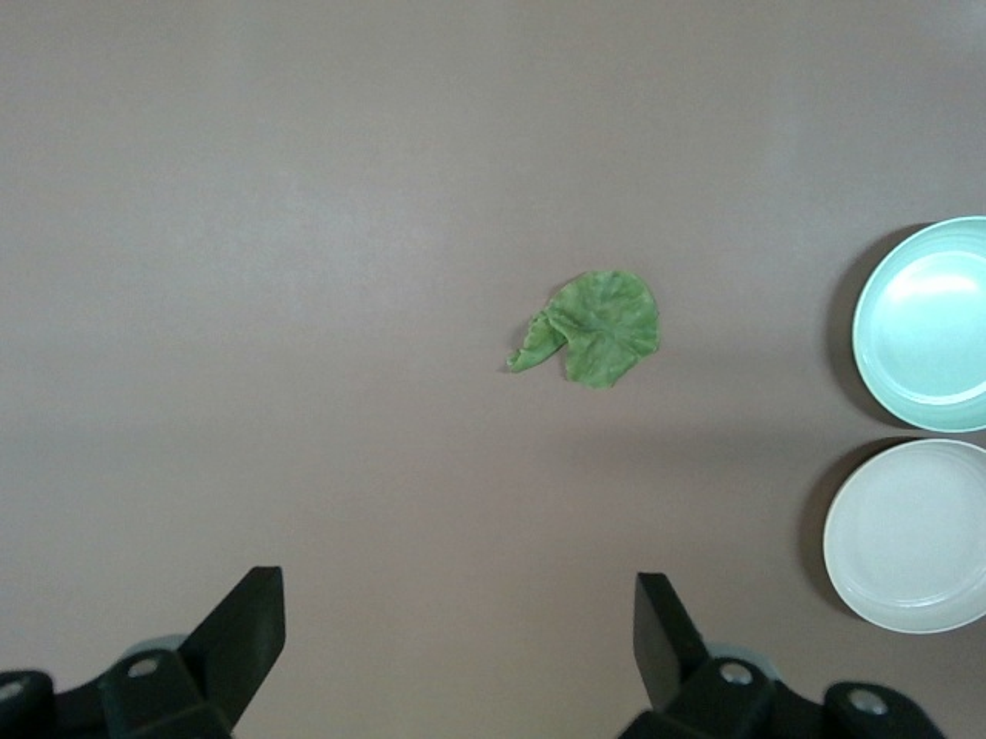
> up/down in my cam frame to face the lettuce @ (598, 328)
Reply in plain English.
In the wrist camera frame, the gripper points at the lettuce @ (598, 328) by going up.
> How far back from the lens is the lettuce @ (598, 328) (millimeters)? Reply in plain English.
The depth of the lettuce @ (598, 328) is 574 mm.
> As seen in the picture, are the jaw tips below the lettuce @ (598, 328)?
Yes.
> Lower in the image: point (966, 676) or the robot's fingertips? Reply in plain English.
Point (966, 676) is lower in the image.
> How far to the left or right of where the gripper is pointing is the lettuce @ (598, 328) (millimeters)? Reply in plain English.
The lateral shift required before the jaws line up with the lettuce @ (598, 328) is 106 mm right.
